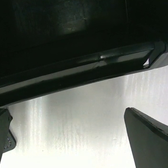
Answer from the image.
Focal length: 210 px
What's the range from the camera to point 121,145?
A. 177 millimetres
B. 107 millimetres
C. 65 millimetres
A. 177 millimetres

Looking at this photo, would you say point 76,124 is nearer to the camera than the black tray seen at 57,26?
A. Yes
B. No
B. No

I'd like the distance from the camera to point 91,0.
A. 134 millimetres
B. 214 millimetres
A. 134 millimetres

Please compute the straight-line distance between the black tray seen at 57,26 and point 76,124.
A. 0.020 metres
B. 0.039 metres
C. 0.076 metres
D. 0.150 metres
C. 0.076 metres

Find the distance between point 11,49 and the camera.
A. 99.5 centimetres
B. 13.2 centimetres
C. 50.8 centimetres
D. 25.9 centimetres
B. 13.2 centimetres

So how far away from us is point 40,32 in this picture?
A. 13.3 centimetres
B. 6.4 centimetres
A. 13.3 centimetres

